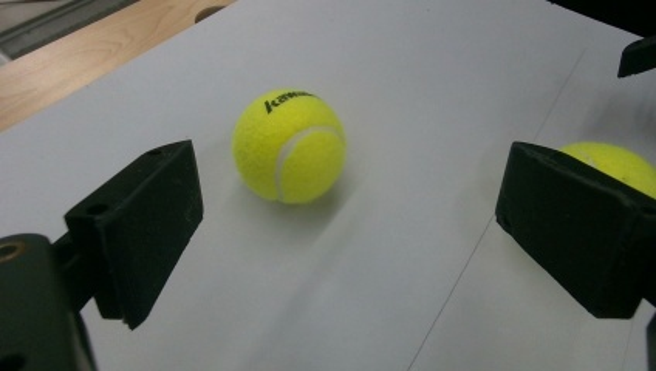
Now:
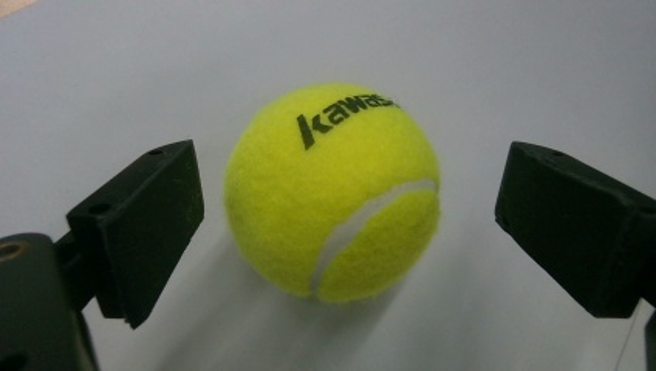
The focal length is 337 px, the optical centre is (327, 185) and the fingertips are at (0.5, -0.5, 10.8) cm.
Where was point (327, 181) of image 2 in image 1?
[277, 125]
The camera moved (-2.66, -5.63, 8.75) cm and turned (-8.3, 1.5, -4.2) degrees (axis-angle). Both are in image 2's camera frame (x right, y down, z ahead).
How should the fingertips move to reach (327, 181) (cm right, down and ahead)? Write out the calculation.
In image 1: (277, 125)
Lens distortion: small
With the camera's turn undone = (277, 125) rotated by (8.3, -1.5, 4.2) degrees = (272, 69)
Disparity in y = 69 - 181 = -112 px
Pixels from centre = 69 - 185 = -116 px
Depth = (focal length * move down - pixels from centre * move ahead) / disparity = (337 * (-5.63) - (-116) * 8.75) / (-112) = (-1897.31 - (-1015)) / (-112) = -882.31 / (-112) = 7.9 cm
Right of the camera = (x - centre x) * depth / focal length = (327 - 327) * 7.9 / 337 = 0.0 cm
Down from the camera = (y - centre y) * depth / focal length = (181 - 185) * 7.9 / 337 = -0.1 cm
Offset = (right, down, depth) - fingertips = (0.0, -0.1, 7.9) - (0.5, -0.5, 10.8) = (-0.5, 0.4, -2.9) cm
Between the fingers? maybe
